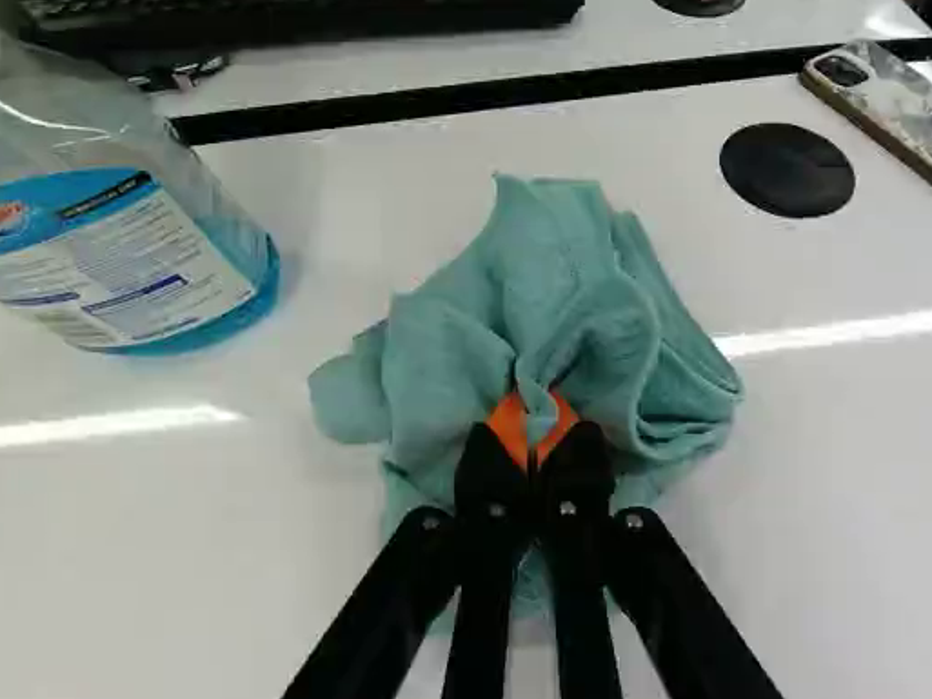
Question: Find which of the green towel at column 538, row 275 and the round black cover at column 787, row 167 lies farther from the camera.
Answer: I'd go with the round black cover.

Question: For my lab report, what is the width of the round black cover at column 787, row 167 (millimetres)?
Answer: Something like 91 millimetres.

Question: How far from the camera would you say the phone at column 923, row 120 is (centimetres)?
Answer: The phone at column 923, row 120 sits about 30.7 centimetres away.

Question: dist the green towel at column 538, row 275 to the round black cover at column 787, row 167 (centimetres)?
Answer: 24.2 centimetres or so.

